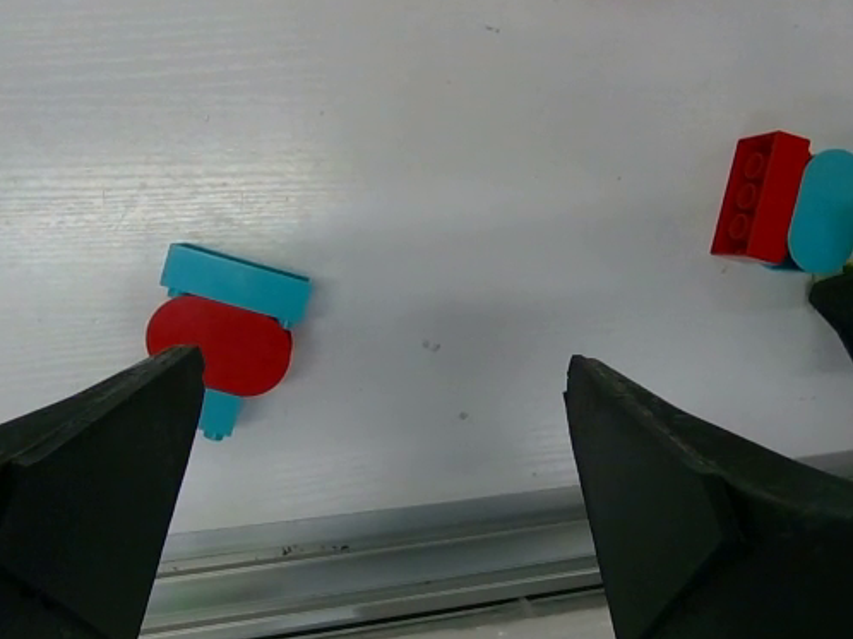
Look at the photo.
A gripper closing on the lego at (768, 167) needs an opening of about 33 millimetres.
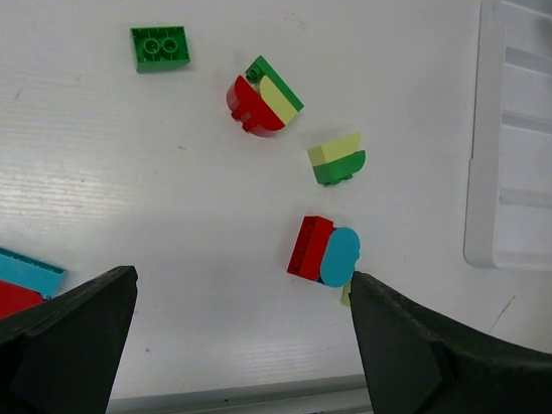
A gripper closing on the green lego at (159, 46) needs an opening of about 47 millimetres.
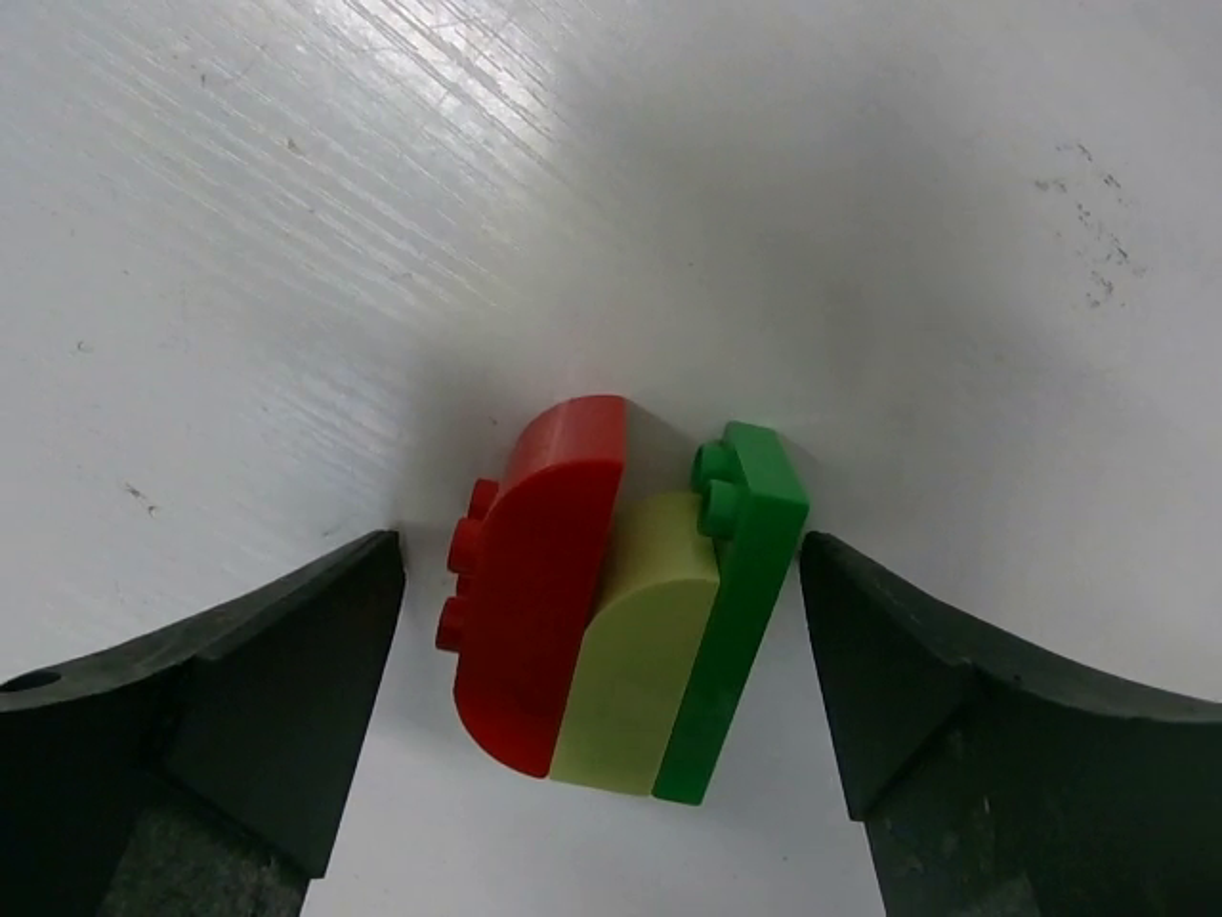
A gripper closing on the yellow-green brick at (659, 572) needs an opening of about 17 millimetres.
